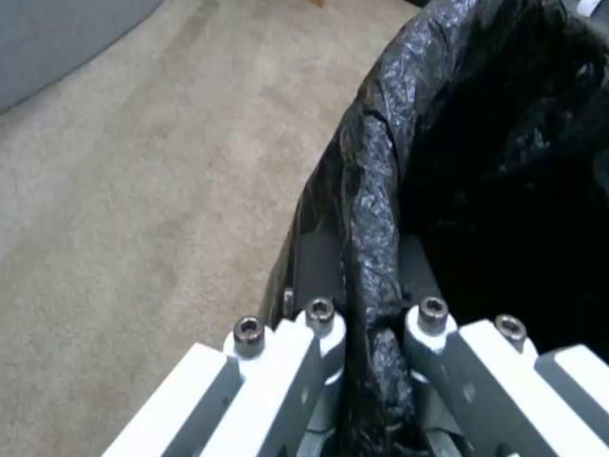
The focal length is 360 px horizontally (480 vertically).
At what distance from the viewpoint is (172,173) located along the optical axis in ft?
2.02

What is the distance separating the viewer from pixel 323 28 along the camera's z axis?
1077mm

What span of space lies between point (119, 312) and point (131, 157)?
9.16 inches

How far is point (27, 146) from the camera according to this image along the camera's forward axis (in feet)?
1.89

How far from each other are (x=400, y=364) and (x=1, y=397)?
0.47 m

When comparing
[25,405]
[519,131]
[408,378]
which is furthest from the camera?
[25,405]

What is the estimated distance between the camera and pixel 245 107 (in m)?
0.76

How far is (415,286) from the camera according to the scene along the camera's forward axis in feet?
0.33

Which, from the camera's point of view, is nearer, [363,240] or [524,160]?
[363,240]

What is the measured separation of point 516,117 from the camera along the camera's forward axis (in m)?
0.18

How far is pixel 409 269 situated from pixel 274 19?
103.4cm

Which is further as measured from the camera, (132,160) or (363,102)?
(132,160)

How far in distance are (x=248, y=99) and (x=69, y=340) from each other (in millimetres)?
495

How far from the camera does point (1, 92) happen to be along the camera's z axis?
583mm

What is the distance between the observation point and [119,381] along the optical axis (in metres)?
0.42

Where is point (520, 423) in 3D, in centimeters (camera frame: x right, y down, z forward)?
(3.8, 2.6, 6.0)

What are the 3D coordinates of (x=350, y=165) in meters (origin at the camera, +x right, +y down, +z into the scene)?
(0.015, -0.015, 0.112)

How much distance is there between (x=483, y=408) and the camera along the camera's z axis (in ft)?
0.23

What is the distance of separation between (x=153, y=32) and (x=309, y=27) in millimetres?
437

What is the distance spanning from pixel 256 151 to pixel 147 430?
0.65m

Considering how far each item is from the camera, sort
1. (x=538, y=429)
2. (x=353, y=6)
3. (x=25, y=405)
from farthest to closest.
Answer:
(x=353, y=6) > (x=25, y=405) > (x=538, y=429)

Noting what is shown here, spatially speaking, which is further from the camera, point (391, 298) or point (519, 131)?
point (519, 131)

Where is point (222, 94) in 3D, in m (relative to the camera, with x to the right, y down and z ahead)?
(-0.175, -0.216, 0.770)
